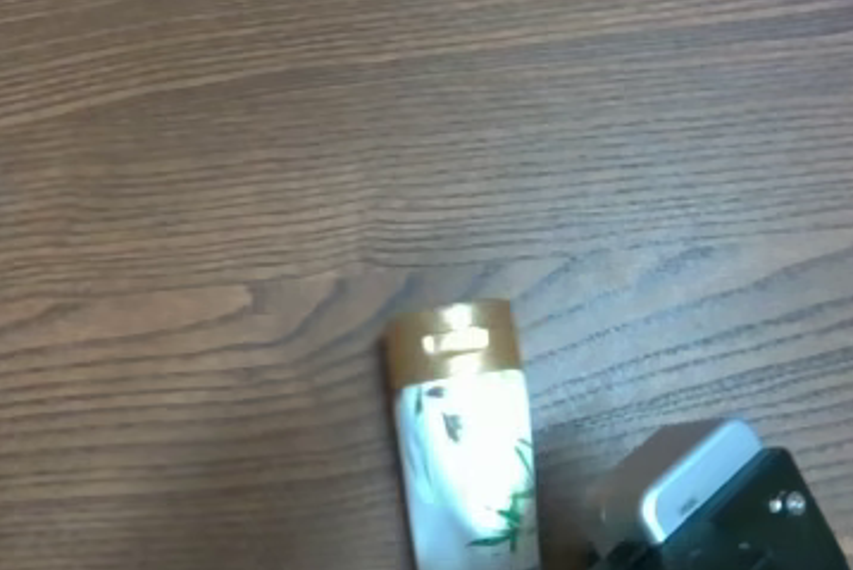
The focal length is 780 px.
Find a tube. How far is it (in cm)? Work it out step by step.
Location: (451, 347)
Opposite edges: (411, 535), (534, 519)
Size in pixels = √((534 - 411)² + (535 - 519)²) = 124 px
Real size ≈ 4.5 cm
Depth = focal length × real size / size in pixels = 780 × 4.5 / 124 = 28.3 cm
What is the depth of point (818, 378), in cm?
30.4
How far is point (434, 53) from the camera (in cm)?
32.3
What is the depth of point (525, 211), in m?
0.32
